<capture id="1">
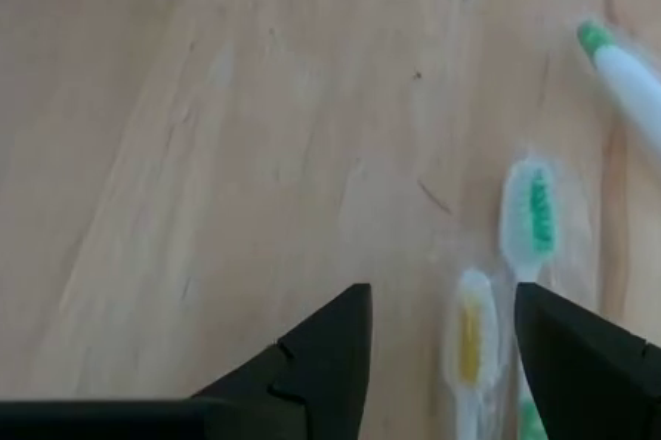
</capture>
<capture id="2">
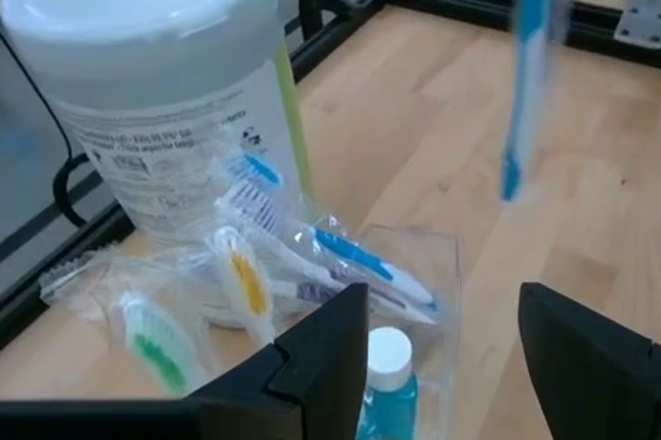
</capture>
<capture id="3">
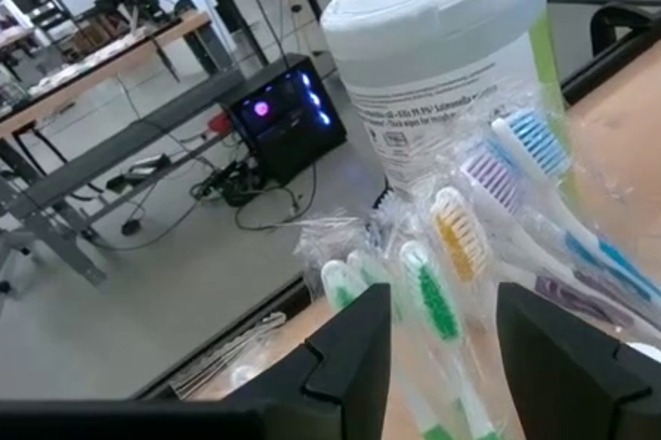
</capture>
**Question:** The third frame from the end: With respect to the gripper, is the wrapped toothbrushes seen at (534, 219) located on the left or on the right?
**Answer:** My answer: right.

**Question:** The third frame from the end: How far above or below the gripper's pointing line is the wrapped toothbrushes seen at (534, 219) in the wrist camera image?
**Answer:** It's 0.6 cm up.

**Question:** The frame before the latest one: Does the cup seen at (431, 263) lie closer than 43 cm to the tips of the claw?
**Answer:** yes

